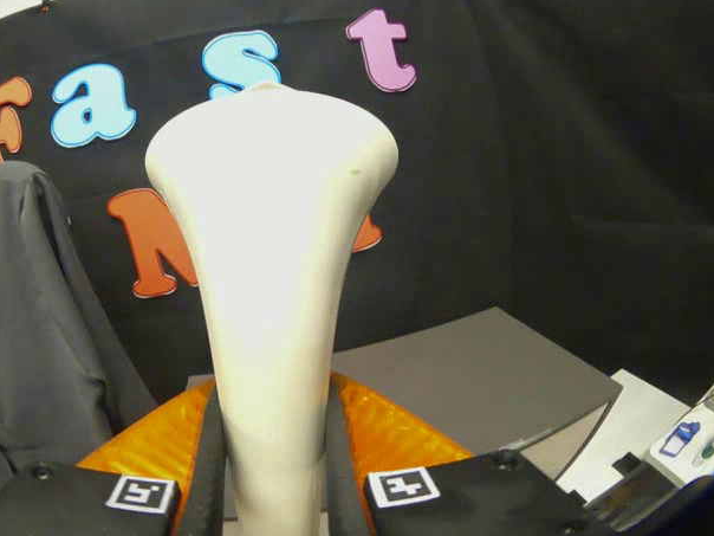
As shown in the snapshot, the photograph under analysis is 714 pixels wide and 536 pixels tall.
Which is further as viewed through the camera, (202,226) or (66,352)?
(66,352)

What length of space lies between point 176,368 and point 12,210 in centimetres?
83.7

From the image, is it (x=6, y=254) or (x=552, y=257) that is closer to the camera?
(x=6, y=254)

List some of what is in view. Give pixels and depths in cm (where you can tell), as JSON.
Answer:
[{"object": "cream garment steamer", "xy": [272, 254], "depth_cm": 10.9}, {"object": "grey box-like tabletop", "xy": [474, 383]}]

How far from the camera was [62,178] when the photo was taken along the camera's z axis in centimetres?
72.1

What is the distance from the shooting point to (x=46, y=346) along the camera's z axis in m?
0.284

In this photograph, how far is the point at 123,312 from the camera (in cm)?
88.3

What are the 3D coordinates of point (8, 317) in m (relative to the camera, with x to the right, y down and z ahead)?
(-0.341, 0.079, 0.262)

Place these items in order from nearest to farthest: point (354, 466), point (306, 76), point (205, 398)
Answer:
1. point (354, 466)
2. point (205, 398)
3. point (306, 76)

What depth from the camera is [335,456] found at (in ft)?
0.309

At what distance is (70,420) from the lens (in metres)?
0.298

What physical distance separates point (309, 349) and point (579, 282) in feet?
3.977

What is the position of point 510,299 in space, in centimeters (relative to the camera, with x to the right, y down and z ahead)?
(60.0, 15.9, 139.3)

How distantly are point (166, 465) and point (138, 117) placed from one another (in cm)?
97.2

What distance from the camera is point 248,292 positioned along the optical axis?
0.357ft

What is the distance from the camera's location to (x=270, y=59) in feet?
2.828

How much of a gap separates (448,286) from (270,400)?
1.242 metres

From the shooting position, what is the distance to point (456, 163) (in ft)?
3.861
